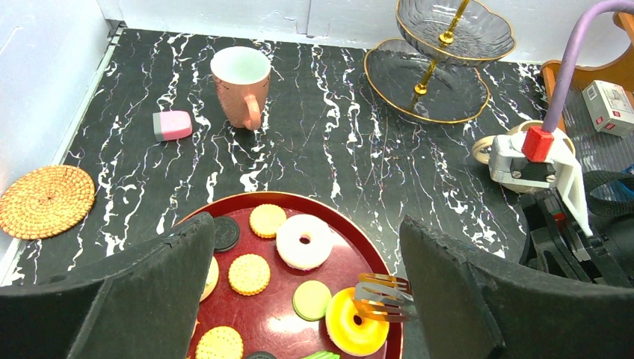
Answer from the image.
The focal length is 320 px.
Query: Compared with the small box at [606, 99], is the white donut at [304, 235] farther from the camera or closer to it?
Result: Closer
Query: Quick one: the white donut wider than 0.15 m? (yes/no)
Result: No
Query: To get the round red tray at [260, 315] over to the small box at [606, 99], would it have to move closer to the camera or farther from the camera?
Result: Farther
Query: right or left: where does the small box at [606, 99] have to go to get to the round red tray at [260, 315]?
Result: Left
Query: Judging by the image, which way, down or up, should the round red tray at [260, 315] go to reach the white donut?
Result: Up
Query: In the picture, is the white donut further left or further right than the small box at [606, 99]?
Result: Left
